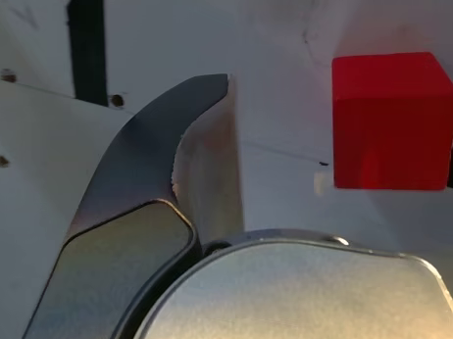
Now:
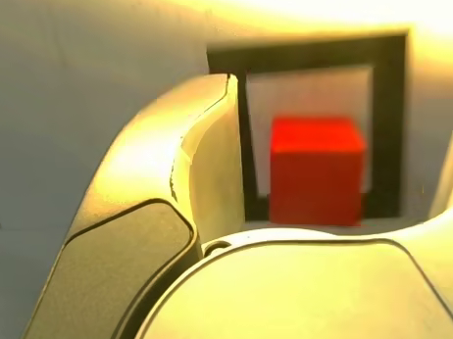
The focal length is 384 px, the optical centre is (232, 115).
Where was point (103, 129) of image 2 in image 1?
[339, 24]
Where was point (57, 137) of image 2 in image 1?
[265, 16]
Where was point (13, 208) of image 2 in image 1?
[152, 91]
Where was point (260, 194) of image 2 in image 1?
out of view
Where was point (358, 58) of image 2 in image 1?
out of view
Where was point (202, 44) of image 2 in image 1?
out of view
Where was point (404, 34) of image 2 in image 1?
out of view
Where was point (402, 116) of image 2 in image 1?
out of view
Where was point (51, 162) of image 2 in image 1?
[238, 47]
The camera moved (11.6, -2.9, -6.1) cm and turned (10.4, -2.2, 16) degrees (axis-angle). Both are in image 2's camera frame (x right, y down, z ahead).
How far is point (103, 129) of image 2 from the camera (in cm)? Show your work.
In image 1: (339, 24)
Lens distortion: small
Without the rotation = (339, 24) rotated by (-10.4, 2.2, -16) degrees = (332, 67)
Shift in x = 332 - 103 = 229 px
Pixels from centre = 332 - 232 = 100 px
Depth = (focal length * move right - pixels from centre * move ahead) / shift = (384 * 11.6 - 100 * (-6.1)) / 229 = (4454.4 - (-610)) / 229 = 5064.4 / 229 = 22.1 cm
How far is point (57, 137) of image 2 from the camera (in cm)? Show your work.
In image 1: (265, 16)
Lens distortion: small
Without the rotation = (265, 16) rotated by (-10.4, 2.2, -16) degrees = (260, 80)
Shift in x = 260 - 57 = 203 px
Pixels from centre = 260 - 232 = 28 px
Depth = (focal length * move right - pixels from centre * move ahead) / shift = (384 * 11.6 - 28 * (-6.1)) / 203 = (4454.4 - (-170.8)) / 203 = 4625.2 / 203 = 22.8 cm
